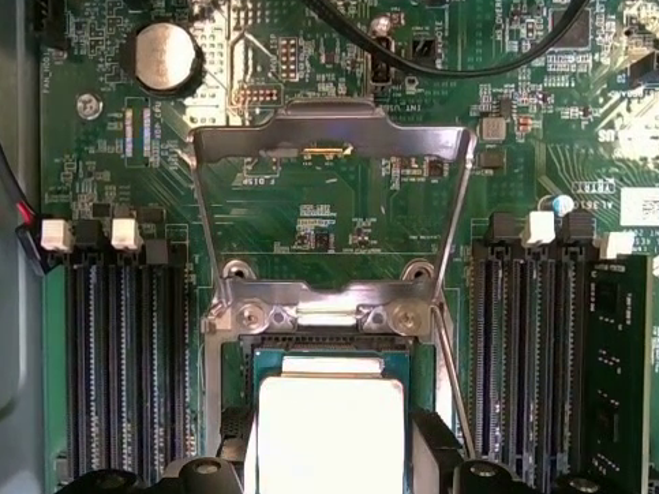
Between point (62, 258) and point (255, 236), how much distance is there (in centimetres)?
5.8

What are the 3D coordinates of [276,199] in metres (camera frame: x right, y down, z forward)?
(-0.017, -0.014, 0.166)

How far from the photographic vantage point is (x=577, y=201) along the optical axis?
167 mm

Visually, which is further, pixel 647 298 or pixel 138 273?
pixel 138 273

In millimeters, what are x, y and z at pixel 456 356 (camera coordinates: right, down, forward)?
(39, 34, 166)

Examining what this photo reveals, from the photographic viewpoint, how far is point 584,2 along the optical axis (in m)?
0.15

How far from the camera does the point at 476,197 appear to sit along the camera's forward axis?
167 millimetres

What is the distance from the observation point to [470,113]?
16.6 cm

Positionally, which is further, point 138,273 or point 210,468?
point 138,273

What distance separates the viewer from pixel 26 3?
0.16m

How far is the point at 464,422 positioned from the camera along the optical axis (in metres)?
0.16

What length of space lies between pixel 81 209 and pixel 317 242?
0.247 ft

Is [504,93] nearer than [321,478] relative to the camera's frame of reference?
No

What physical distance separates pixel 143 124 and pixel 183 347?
70 mm

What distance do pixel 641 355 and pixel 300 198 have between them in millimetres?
100

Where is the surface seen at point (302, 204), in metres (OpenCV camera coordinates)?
(-0.009, -0.013, 0.166)

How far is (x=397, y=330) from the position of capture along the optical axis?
16.0 centimetres

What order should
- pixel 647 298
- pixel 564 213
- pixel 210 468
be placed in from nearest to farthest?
pixel 210 468
pixel 647 298
pixel 564 213

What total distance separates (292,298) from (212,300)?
26mm

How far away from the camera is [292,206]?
6.52 inches

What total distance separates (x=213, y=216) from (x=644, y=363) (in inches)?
4.85

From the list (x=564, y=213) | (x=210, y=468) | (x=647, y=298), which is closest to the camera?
(x=210, y=468)

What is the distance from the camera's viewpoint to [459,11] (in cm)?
16.6
